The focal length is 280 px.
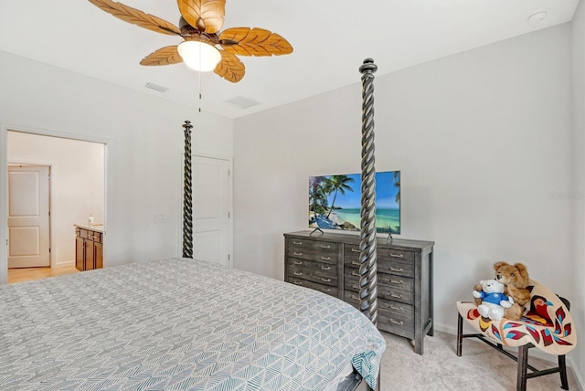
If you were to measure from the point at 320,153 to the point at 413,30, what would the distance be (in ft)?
5.65

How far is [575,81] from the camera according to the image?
82.8 inches

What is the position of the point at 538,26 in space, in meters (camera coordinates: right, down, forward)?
(1.98, -1.36, 2.27)

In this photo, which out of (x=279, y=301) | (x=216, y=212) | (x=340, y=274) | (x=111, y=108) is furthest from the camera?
(x=216, y=212)

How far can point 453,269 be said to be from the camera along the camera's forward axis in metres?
2.70

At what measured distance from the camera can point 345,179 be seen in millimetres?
3113

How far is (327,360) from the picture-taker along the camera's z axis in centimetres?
117

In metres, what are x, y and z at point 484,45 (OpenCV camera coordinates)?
(1.74, -1.36, 2.55)

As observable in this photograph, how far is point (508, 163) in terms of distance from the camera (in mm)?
2449

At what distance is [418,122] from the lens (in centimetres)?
292

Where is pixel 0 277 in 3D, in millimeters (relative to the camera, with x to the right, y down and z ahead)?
(-2779, 778, 2686)

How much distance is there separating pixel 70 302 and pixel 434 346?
2.75m

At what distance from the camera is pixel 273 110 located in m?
4.24

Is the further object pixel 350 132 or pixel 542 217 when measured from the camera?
pixel 350 132

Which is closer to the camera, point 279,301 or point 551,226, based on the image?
point 279,301

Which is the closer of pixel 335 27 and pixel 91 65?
pixel 335 27

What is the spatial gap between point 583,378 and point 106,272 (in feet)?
11.2

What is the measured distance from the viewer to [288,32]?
2.36 m

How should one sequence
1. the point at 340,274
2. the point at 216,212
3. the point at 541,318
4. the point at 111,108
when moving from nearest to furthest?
1. the point at 541,318
2. the point at 340,274
3. the point at 111,108
4. the point at 216,212

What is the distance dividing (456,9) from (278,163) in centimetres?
267

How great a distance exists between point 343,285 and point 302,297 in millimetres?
1367

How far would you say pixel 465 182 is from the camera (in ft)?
8.67

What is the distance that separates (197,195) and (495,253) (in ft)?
12.3
